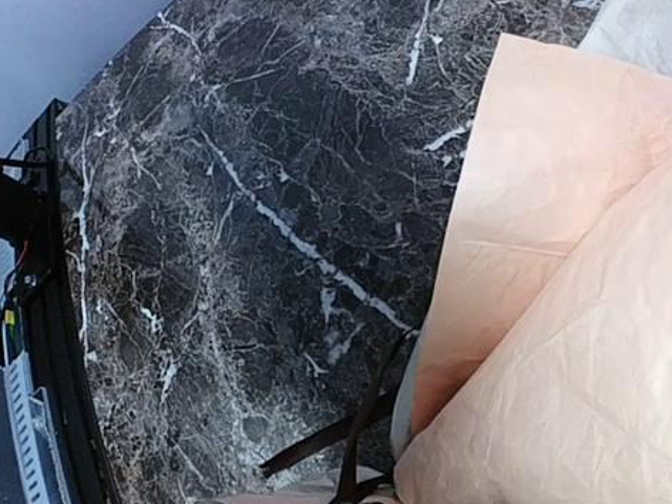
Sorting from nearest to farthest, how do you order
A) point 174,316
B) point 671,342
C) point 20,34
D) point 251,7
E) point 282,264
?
point 671,342, point 282,264, point 174,316, point 251,7, point 20,34

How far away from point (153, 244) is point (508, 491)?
321 mm

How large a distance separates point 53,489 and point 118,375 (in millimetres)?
122

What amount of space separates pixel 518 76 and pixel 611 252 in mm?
58

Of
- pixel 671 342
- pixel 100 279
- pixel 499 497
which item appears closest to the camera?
pixel 671 342

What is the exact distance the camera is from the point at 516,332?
0.404 feet

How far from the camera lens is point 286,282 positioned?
286 mm

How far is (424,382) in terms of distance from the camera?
0.536 feet

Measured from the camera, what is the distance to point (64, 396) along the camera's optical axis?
346mm

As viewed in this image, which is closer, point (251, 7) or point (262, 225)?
point (262, 225)

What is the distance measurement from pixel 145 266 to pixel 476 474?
0.30 metres

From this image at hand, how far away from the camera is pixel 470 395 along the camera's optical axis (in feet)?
0.43

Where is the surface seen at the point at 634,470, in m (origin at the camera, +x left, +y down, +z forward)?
(-0.054, 0.039, 0.070)

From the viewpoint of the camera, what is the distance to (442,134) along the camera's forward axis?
27.5 cm

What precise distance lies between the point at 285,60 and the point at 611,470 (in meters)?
0.36

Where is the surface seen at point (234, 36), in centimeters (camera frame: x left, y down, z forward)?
(9.5, -19.9, 41.6)

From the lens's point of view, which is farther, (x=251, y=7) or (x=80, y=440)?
(x=251, y=7)

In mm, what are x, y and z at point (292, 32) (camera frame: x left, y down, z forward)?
(37, -182, 377)

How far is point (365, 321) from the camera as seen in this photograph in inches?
10.00

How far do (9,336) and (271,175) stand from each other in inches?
13.19

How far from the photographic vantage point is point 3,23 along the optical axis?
46.8 cm

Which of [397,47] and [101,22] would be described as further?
[101,22]

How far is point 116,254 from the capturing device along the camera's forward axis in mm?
374
